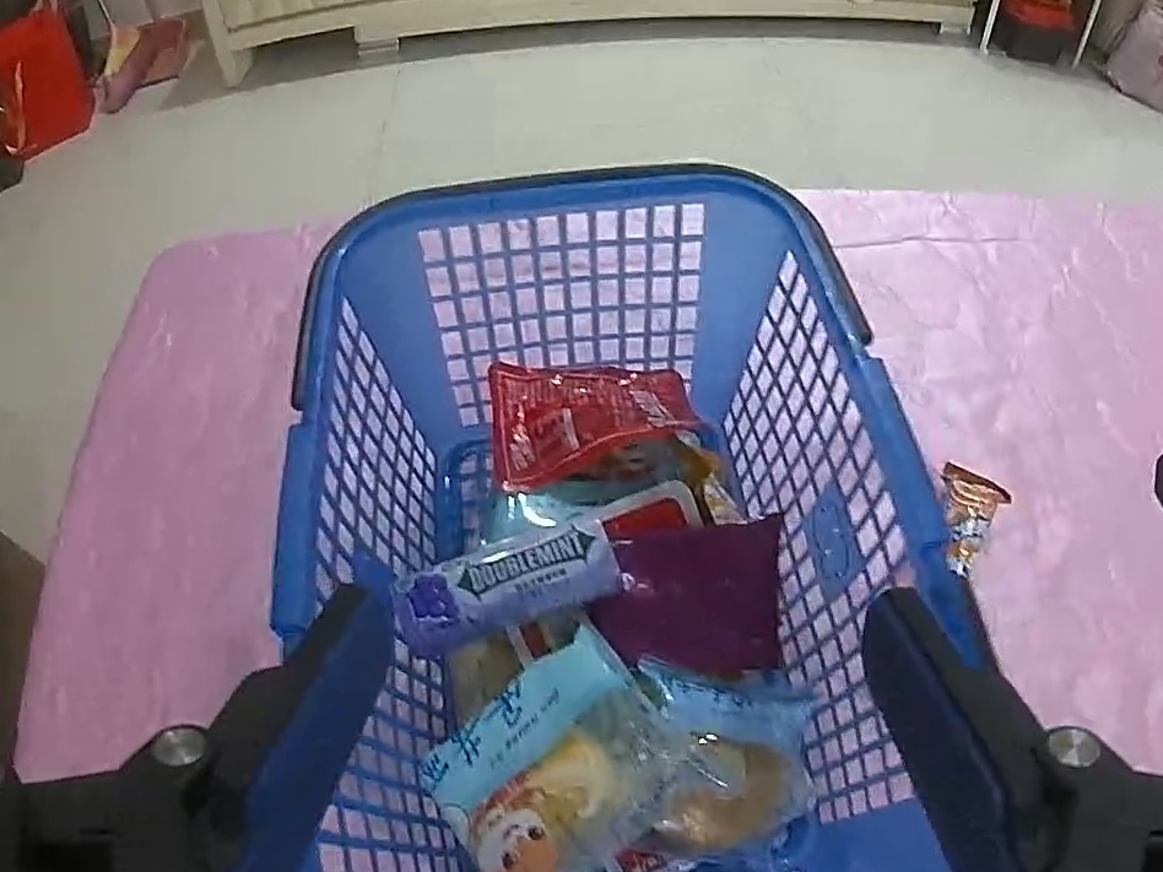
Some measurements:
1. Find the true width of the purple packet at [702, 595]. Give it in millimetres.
57 mm, roughly.
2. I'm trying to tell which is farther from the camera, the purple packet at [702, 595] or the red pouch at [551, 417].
The red pouch is more distant.
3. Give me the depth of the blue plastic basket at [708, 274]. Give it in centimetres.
Depth: 30.0 cm.
